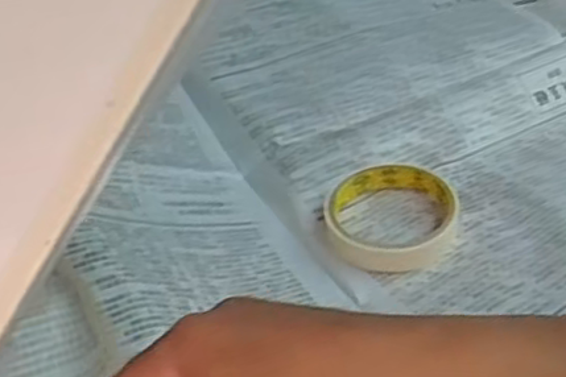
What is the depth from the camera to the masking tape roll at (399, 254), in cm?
53.2
